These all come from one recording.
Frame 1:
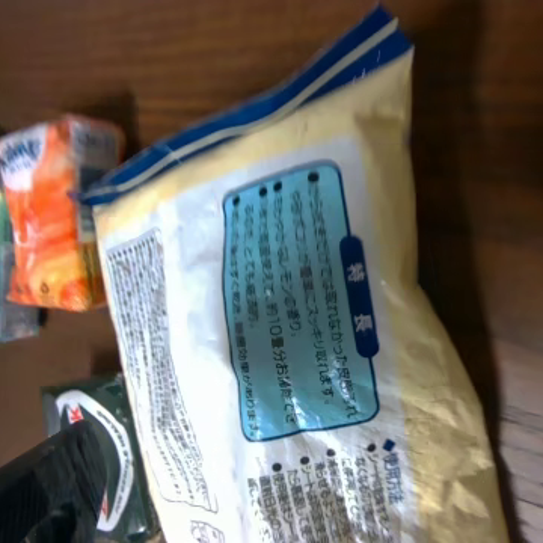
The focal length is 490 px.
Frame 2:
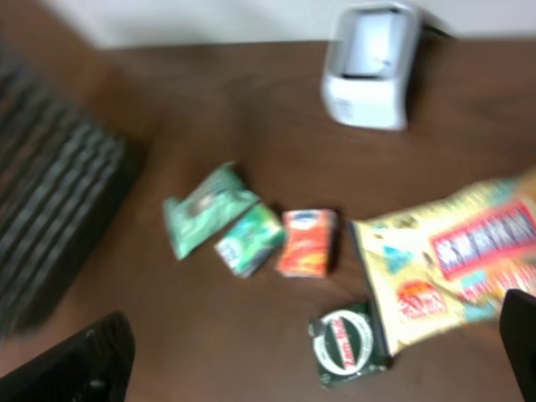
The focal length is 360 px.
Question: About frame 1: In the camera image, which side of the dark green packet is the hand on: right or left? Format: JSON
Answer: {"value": "right"}

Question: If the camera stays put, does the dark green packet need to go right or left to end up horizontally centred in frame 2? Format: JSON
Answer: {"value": "left"}

